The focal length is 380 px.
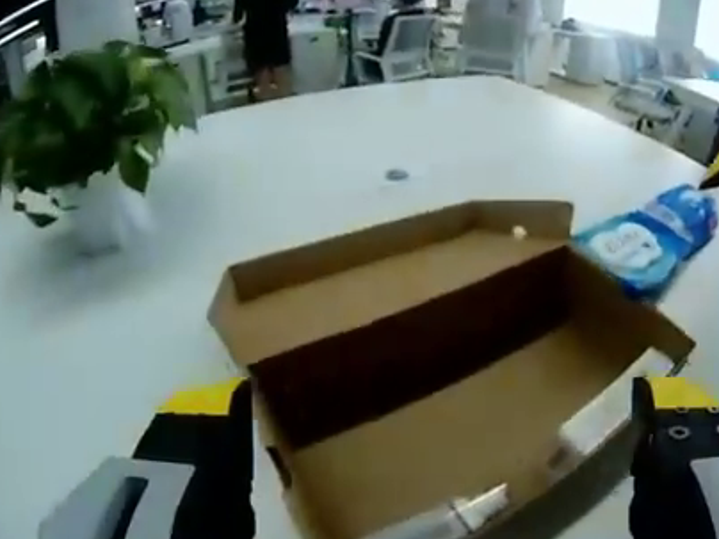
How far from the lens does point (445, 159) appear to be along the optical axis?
0.632 m

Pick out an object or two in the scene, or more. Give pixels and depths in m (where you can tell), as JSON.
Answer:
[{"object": "white round table", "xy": [73, 347]}, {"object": "potted plant", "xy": [82, 141]}, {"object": "brown cardboard shoe box", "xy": [447, 397], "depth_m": 0.297}]

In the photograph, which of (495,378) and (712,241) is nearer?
(495,378)

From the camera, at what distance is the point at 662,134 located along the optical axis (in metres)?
2.028

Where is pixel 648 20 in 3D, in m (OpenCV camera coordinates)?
(3.504, -3.100, 2.868)

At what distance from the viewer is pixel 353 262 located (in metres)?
0.407

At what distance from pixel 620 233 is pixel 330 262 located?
1.139 ft

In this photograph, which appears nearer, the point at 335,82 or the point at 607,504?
the point at 607,504

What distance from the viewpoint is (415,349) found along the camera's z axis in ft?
0.943

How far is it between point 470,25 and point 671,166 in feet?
8.589

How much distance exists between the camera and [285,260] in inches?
15.12

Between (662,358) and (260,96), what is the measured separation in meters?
2.950

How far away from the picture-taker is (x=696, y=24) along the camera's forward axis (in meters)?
2.302

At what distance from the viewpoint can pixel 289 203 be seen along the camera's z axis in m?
0.554

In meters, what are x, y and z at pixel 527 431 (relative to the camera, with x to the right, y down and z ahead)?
(0.126, 0.135, 0.261)

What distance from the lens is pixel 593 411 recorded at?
0.665ft

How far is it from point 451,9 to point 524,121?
3.348m

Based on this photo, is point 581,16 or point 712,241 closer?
point 712,241
